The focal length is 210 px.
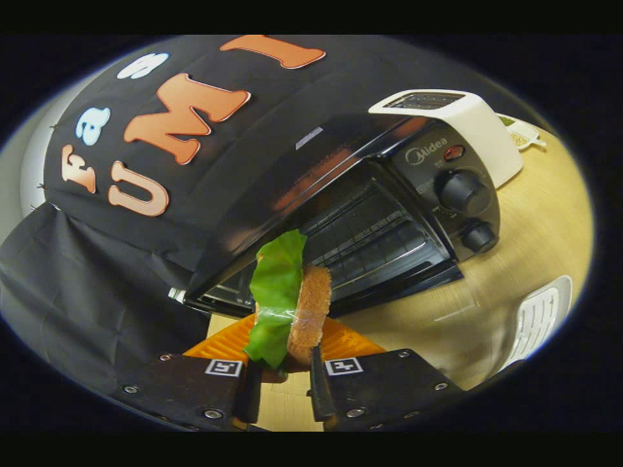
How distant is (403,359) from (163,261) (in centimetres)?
132.7

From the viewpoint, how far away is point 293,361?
88 millimetres

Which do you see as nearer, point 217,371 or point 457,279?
point 217,371

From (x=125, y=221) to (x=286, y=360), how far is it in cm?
112.1

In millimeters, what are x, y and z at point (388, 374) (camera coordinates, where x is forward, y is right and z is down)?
(58, 31, 59)

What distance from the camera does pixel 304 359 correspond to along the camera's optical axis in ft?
0.29

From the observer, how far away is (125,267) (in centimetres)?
84.5

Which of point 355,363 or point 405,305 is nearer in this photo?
point 355,363

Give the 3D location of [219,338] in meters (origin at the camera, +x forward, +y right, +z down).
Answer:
(0.091, -0.047, 0.063)

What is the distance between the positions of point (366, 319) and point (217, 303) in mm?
216

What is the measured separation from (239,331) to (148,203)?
35.43 inches

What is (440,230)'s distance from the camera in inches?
5.65

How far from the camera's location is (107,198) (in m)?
0.63

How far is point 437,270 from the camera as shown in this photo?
7.69 inches

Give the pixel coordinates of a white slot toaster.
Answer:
[466,123]

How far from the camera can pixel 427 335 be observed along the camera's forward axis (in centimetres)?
17.6

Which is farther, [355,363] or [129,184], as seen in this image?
[129,184]

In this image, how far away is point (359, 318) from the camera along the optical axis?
256mm
